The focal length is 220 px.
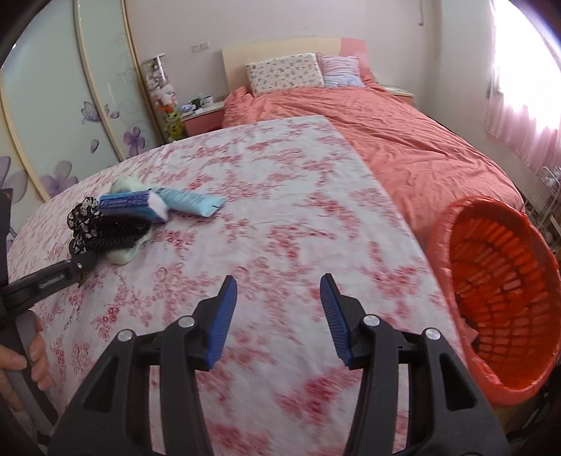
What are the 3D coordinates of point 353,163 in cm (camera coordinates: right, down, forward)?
(10.0, -8.8, 26.9)

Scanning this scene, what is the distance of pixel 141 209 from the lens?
0.188m

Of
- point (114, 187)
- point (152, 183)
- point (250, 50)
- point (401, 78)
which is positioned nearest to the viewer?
point (114, 187)

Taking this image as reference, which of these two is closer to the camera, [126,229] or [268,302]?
[268,302]

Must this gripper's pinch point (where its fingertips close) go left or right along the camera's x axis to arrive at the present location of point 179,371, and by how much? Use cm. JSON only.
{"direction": "left", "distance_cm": 3.1}

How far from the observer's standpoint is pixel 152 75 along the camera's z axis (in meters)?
1.442

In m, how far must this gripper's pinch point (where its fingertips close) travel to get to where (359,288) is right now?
0.065

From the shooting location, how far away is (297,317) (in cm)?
14.3

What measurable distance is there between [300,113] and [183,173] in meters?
1.149

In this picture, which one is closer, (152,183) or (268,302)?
(268,302)

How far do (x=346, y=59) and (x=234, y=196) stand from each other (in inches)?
89.76

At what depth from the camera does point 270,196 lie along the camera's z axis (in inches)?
9.37

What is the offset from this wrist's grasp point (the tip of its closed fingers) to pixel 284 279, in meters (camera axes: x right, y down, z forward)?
(0.004, 0.002, 0.037)

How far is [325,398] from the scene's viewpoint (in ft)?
0.332

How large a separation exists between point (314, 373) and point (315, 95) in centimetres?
188.0

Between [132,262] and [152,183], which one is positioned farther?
[152,183]

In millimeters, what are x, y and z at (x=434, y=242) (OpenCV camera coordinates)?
(164, 14, 183)

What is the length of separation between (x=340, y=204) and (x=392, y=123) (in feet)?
3.837

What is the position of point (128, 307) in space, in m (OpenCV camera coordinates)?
(-0.139, 0.072, 0.155)

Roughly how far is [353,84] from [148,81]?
201.4 cm

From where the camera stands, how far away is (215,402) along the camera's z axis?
0.339ft

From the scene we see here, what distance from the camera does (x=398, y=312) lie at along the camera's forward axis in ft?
0.437

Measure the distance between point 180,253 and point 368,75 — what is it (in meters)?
2.502

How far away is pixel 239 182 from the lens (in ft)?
0.867

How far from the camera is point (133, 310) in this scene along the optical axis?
0.153 metres

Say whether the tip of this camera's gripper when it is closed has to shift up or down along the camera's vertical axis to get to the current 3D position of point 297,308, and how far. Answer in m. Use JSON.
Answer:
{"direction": "down", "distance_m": 0.020}

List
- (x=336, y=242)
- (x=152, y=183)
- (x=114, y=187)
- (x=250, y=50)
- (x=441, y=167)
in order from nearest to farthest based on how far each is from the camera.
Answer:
(x=336, y=242) → (x=114, y=187) → (x=152, y=183) → (x=441, y=167) → (x=250, y=50)
